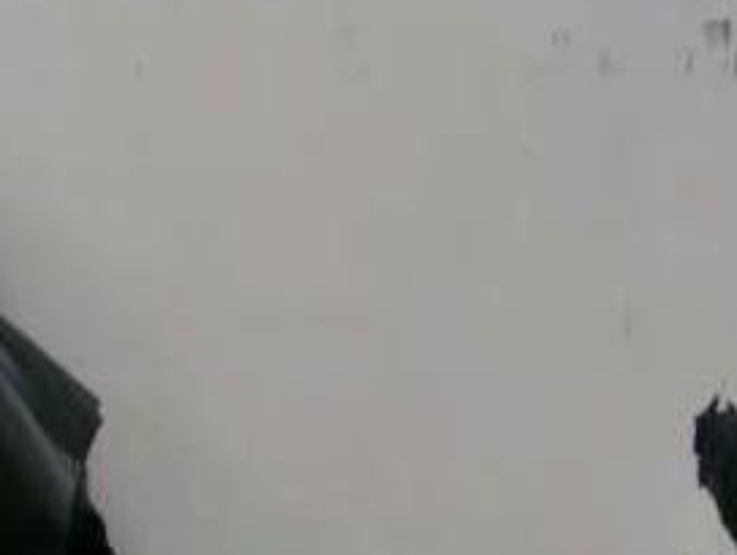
i need the depth for pixel (36, 134)
(in cm)
51.5 cm

From the camera, how far is pixel (599, 270)? (in cm)
58.1 cm

Pixel (599, 270) from pixel (708, 107), distance? (in cm)
10.0 cm

